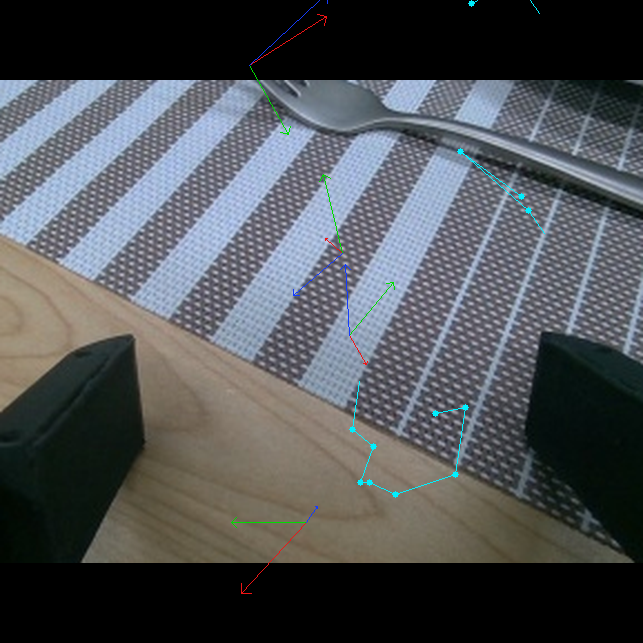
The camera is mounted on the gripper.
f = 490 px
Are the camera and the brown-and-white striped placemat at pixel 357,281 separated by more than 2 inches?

yep

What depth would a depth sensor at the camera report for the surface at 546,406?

3.3 inches

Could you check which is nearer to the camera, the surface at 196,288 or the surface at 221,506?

the surface at 221,506

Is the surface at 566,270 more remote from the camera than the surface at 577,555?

yep

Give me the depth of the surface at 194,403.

4.1 inches

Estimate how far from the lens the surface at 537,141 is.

5.8 inches

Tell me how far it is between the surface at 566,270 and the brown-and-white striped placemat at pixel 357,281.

2.1 inches

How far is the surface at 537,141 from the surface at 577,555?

4.5 inches

